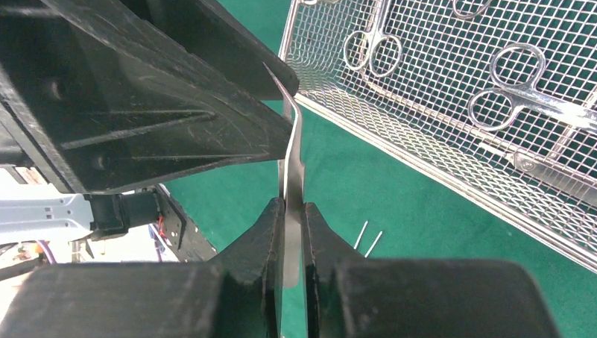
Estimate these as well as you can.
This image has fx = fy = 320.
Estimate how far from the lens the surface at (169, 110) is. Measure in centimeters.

11.4 cm

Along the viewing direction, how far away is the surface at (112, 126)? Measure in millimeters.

110 mm

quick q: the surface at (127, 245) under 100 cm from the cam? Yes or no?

yes

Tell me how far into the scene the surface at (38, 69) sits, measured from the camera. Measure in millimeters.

92 mm

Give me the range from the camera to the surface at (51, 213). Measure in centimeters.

45.8 cm

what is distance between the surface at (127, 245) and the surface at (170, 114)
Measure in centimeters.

78.9 cm

